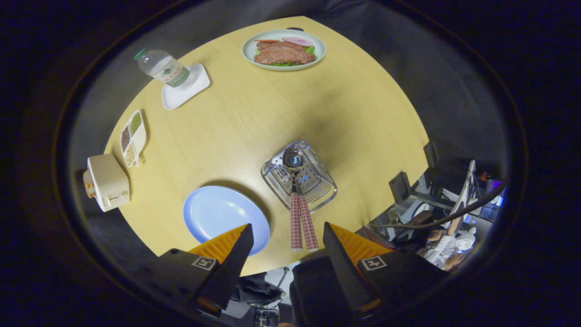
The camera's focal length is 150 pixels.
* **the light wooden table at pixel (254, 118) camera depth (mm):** 279
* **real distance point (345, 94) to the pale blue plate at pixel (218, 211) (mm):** 416
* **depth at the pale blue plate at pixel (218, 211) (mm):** 285
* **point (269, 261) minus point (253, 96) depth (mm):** 42
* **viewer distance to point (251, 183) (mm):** 290
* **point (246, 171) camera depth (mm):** 288
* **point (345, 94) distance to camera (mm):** 287
